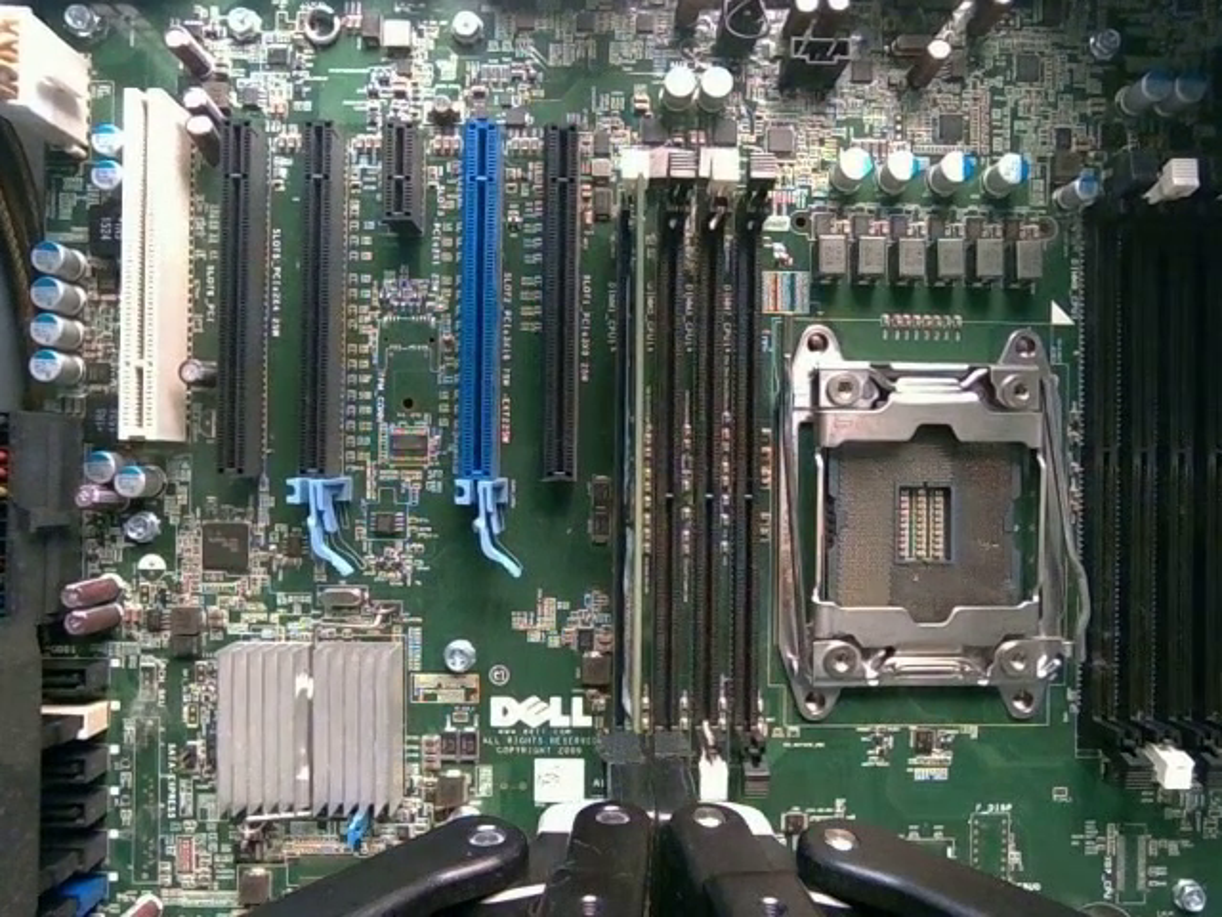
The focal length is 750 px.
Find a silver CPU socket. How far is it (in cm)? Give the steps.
Position in the image: (921, 505)
Edges: (928, 365), (928, 686)
Span in the image = 686 − 365 = 321 px
Actual span ≈ 8.4 cm
Distance from the camera = focal length × actual span / span in the image = 750 × 8.4 / 321 = 19.6 cm
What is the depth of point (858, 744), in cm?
19.9
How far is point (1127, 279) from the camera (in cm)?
19.9
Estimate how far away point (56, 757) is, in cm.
18.7
